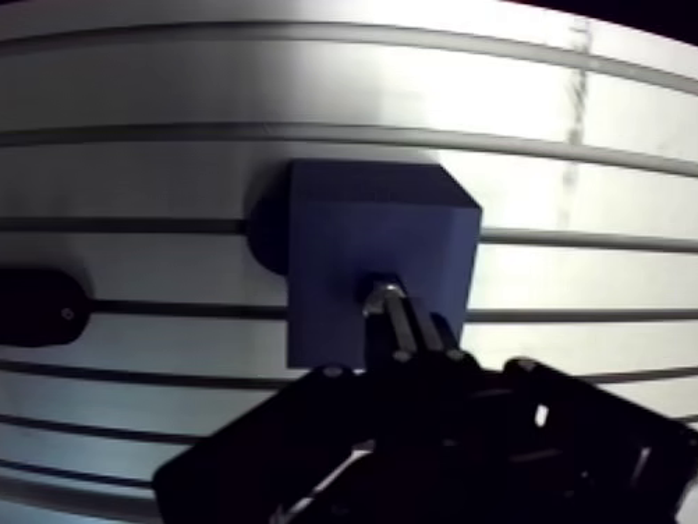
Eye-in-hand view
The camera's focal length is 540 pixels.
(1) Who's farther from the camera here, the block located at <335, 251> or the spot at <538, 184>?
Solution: the spot at <538, 184>
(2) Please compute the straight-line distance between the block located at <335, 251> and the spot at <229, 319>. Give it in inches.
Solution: 4.5 inches
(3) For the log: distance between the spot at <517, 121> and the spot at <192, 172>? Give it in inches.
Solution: 6.5 inches
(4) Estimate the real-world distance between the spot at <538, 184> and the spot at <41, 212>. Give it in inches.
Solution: 10.6 inches
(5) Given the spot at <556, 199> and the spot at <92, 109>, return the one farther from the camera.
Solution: the spot at <556, 199>
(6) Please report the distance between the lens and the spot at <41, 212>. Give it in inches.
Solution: 10.1 inches
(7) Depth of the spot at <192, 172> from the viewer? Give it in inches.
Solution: 10.1 inches
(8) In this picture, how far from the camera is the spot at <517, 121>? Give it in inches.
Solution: 10.2 inches
